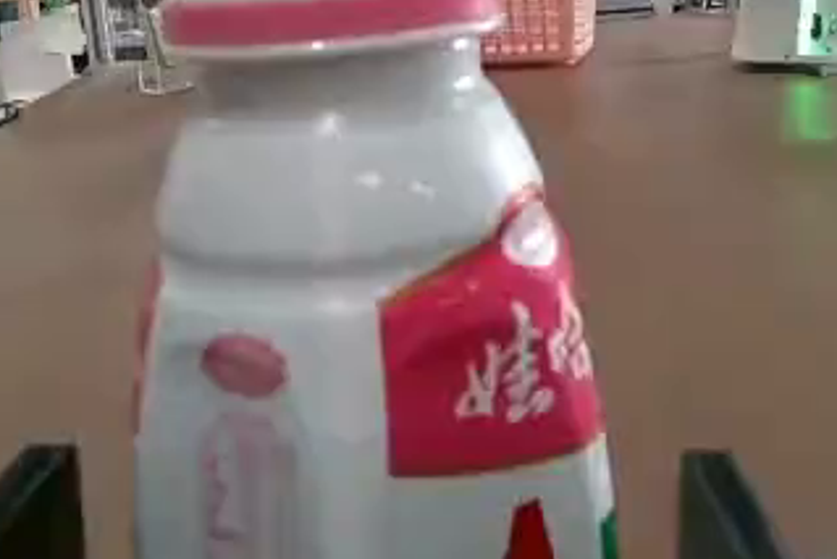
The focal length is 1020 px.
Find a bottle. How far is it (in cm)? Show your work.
Position in the image: (376, 486)
Endpoints: (143, 332), (578, 311)
Apparent size = √((578 - 143)² + (332 - 311)²) = 436 px
Actual size ≈ 5.5 cm
Depth = focal length · actual size / apparent size = 1020 · 5.5 / 436 = 12.9 cm
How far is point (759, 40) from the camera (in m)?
1.205
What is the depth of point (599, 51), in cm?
146.3
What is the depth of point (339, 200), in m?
0.119
